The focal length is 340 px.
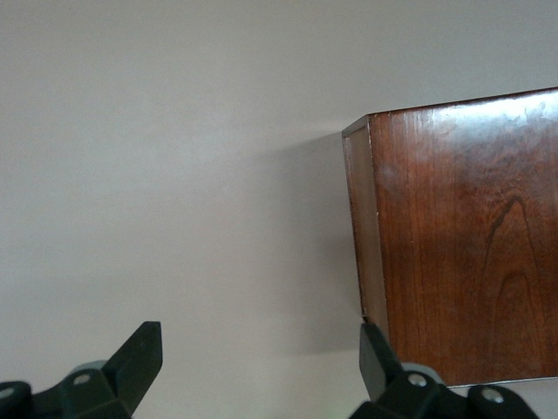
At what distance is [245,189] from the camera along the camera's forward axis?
606mm

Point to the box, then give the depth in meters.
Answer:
(462,236), 0.388 meters

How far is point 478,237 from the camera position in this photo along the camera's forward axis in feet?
1.272

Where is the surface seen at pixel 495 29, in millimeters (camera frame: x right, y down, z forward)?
(351, -302, 550)

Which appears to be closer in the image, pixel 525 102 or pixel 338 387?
pixel 525 102

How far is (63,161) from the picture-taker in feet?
2.004

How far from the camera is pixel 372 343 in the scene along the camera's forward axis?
0.131 meters

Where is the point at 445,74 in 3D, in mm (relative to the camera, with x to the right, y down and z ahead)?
(276, -233, 563)

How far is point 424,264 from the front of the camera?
395 millimetres

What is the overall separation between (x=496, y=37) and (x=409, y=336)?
50.3 cm

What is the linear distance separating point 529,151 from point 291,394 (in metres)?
0.573

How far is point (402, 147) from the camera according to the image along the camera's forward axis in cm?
37.8

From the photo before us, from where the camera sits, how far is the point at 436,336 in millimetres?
406

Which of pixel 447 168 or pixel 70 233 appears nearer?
pixel 447 168

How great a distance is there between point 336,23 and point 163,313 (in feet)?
1.990

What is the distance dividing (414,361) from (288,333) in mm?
279

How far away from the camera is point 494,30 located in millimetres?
550

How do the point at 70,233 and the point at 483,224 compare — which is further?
the point at 70,233
